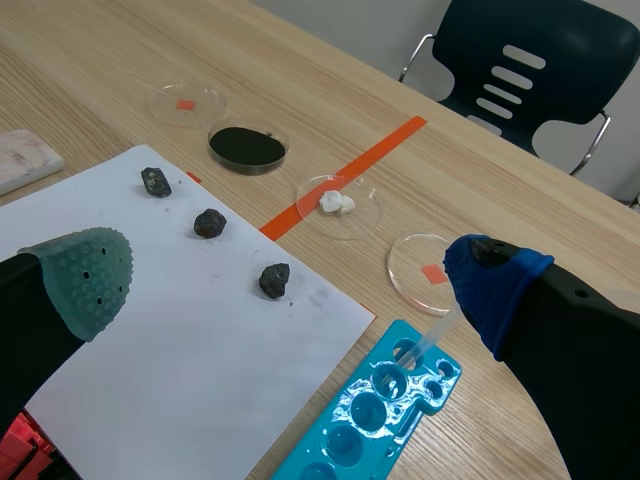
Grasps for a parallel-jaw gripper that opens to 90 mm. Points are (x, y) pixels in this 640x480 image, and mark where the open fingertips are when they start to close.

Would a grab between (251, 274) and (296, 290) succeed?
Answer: Yes

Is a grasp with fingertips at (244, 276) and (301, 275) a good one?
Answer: Yes

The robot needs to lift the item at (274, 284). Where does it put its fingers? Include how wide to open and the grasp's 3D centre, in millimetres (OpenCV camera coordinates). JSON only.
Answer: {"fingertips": [[249, 275], [299, 289]], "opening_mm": 44, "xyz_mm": [-44, 38, 331]}

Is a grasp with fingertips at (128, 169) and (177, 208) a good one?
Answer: Yes

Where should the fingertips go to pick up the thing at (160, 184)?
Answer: [[148, 210], [164, 167]]

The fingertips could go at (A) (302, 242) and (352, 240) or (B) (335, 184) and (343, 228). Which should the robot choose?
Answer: B

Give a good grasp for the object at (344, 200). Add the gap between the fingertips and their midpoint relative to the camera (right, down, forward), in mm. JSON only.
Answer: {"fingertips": [[300, 205], [370, 206]], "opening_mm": 76, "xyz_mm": [10, -33, 406]}

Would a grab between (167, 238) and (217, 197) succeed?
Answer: No

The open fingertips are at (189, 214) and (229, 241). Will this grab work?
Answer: Yes

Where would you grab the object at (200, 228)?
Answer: [[179, 215], [240, 239]]

